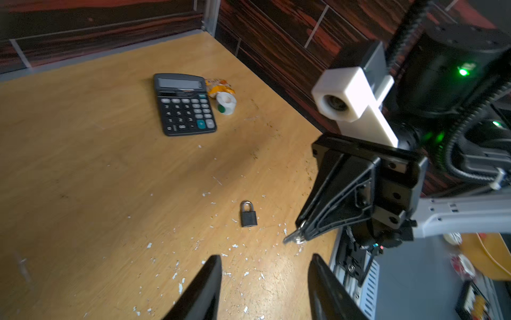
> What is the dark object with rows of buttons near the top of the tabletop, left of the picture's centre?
A calculator
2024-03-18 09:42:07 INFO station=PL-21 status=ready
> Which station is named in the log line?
The station named in the log line is PL-21.
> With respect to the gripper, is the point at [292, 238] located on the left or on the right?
right
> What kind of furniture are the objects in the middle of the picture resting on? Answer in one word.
Table
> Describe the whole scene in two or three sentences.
A light wood-coloured tabletop holds a dark calculator, a small padlock and a small roll-like item with orange and white parts. A black robotic gripper reaches in from the right, and two dark gripper fingers show at the bottom edge. The floor beyond the table is dark and reddish-brown, with some clutter at the lower right.
